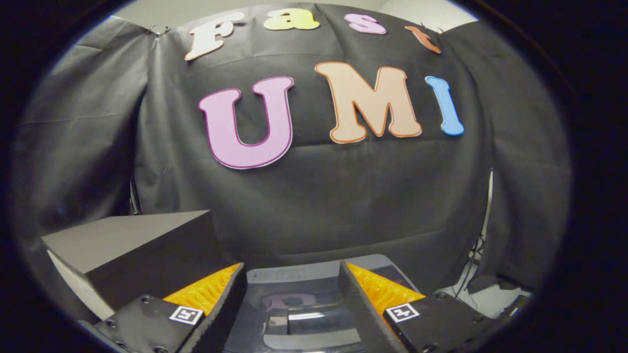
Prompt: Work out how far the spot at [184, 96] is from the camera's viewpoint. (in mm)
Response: I'd say 393 mm.

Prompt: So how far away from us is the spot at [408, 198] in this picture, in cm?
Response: Estimated at 43.3 cm.

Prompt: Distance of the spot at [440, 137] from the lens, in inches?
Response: Estimated at 16.8 in.

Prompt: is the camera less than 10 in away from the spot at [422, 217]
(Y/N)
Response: N

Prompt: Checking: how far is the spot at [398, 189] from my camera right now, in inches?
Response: 16.9 in from the camera.

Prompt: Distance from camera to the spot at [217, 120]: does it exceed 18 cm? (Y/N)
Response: Y

